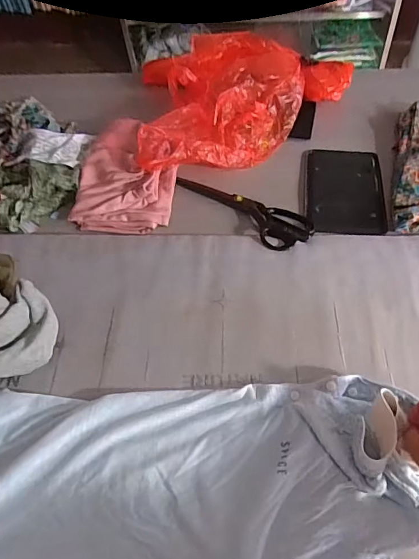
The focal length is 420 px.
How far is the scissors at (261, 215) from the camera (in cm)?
76.9
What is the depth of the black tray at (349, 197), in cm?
80.8
